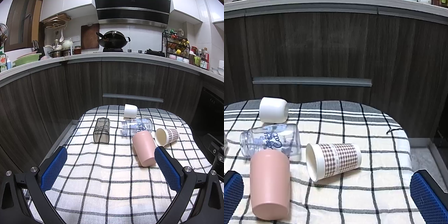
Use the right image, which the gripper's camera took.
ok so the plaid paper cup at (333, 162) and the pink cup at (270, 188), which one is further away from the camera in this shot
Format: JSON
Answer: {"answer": "plaid paper cup"}
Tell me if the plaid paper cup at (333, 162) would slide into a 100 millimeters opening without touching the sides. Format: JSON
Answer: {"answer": true}
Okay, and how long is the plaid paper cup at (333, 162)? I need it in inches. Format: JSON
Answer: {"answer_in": 4.3}
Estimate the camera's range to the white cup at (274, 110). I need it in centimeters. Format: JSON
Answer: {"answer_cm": 51.3}
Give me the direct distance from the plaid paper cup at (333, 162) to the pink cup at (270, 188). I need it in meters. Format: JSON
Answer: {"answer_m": 0.123}
